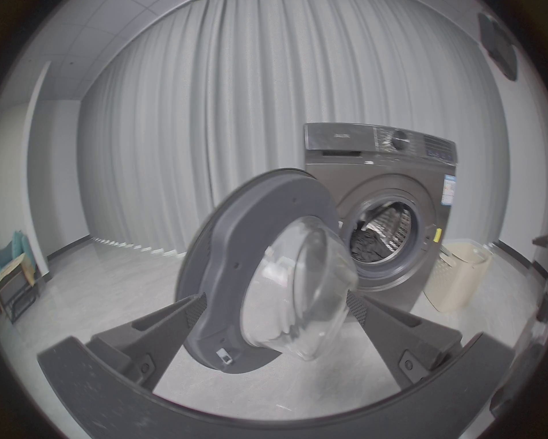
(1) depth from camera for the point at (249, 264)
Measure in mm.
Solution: 183
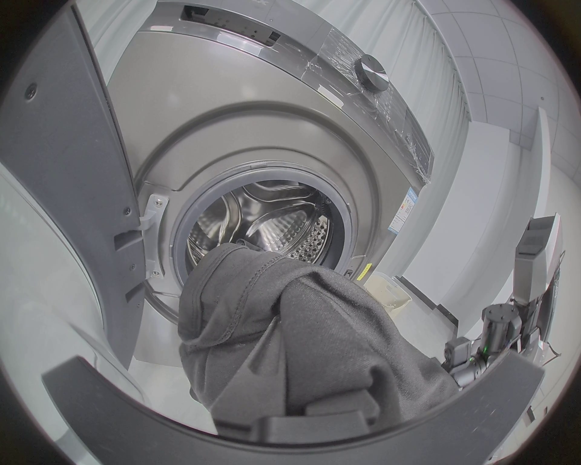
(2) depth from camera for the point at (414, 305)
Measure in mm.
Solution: 1493
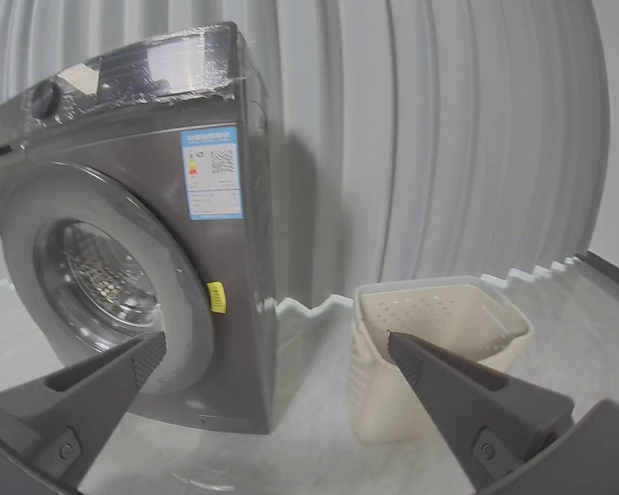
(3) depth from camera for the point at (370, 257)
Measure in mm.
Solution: 983
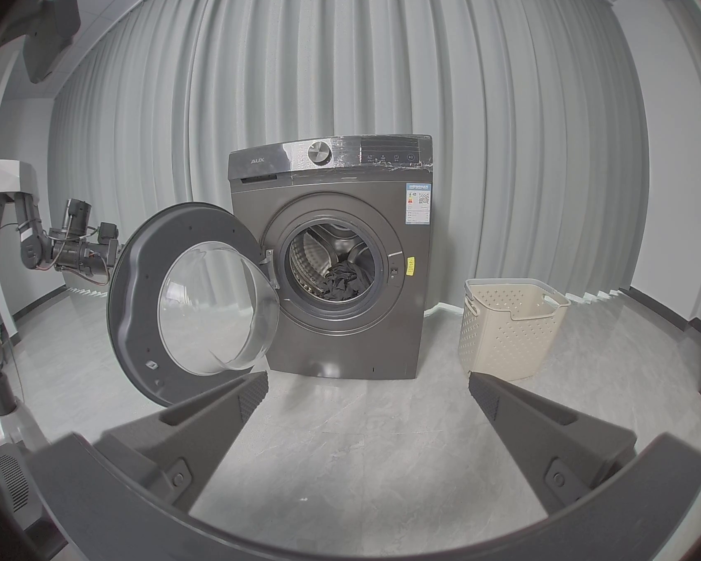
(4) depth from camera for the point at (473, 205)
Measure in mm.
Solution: 1004
